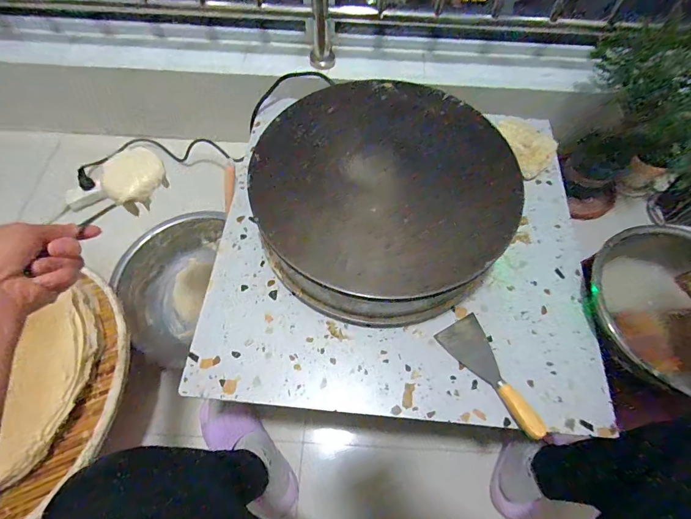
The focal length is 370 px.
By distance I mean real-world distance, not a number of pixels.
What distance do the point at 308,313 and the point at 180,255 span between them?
1.618 feet

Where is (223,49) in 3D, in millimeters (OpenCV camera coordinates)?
(-323, -556, 988)

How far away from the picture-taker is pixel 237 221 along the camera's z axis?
25.19 inches

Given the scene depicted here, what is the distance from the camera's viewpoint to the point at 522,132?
741mm

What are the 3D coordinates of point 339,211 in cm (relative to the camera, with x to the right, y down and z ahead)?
(-0.9, -6.8, 52.6)

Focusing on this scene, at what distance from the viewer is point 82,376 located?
0.58m

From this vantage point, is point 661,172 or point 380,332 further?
point 661,172

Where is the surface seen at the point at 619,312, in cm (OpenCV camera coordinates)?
(54.2, 10.5, 73.8)

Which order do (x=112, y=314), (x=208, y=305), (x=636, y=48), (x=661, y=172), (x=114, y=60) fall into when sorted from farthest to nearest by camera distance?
1. (x=114, y=60)
2. (x=661, y=172)
3. (x=636, y=48)
4. (x=112, y=314)
5. (x=208, y=305)

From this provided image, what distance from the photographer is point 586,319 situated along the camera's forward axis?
57.3cm

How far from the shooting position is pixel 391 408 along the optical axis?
50.6 cm

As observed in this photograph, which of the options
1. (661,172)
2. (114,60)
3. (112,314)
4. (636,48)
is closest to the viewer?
(112,314)

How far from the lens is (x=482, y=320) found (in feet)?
1.86

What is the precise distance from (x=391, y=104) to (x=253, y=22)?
1.728 ft

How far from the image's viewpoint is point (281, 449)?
0.75m

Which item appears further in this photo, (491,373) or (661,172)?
(661,172)

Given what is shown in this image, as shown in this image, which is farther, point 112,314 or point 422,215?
point 112,314

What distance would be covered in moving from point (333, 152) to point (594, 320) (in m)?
0.48

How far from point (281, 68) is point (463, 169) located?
0.68 m

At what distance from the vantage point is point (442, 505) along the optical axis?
68.9 cm

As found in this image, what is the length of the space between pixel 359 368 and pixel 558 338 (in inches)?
11.82

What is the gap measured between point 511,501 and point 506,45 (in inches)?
40.05

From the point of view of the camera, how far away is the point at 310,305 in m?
0.56
